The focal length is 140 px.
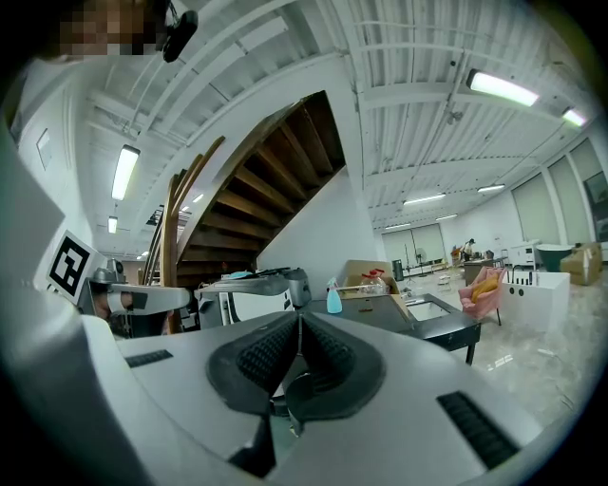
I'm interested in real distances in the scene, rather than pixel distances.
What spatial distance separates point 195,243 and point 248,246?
0.852 meters

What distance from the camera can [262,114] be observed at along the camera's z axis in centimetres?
95.8

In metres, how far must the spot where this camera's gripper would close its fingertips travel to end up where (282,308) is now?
0.952

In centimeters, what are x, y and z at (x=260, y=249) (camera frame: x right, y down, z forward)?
(-73.6, 15.9, 233.6)

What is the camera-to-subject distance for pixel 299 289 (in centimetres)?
158.6

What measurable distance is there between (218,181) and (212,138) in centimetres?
47.7

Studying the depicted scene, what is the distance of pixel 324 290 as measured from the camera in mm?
2011

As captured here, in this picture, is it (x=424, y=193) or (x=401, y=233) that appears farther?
(x=401, y=233)

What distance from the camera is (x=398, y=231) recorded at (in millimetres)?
5418

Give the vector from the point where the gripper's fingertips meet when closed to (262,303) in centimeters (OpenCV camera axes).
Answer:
(-25.9, 35.2, 73.8)

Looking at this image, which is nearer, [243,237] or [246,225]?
[246,225]

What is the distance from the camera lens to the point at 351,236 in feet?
6.678

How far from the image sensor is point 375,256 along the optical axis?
2.321m

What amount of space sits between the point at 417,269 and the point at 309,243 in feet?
18.365

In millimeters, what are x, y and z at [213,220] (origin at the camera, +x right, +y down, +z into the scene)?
(-938, -196, 1315)

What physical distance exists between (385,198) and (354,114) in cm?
330.7

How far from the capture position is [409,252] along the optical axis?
5157mm

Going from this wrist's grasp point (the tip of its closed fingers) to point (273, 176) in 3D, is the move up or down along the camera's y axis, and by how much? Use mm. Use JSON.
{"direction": "up", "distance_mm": 757}

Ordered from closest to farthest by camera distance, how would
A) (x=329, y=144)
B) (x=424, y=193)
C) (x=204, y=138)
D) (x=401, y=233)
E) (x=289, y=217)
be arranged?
1. (x=204, y=138)
2. (x=329, y=144)
3. (x=289, y=217)
4. (x=424, y=193)
5. (x=401, y=233)

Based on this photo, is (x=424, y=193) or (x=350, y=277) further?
(x=424, y=193)

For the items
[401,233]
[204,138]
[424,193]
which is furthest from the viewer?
[401,233]

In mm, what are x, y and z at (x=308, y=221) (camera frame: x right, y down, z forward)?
(57, -280, 2178)

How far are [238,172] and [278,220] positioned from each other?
1095 millimetres

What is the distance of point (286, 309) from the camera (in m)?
0.992

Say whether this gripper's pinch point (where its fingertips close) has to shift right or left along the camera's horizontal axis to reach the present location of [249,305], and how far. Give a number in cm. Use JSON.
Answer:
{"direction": "left", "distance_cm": 34.3}

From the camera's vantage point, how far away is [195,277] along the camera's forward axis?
5.549 feet

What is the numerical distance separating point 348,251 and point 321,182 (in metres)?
1.112
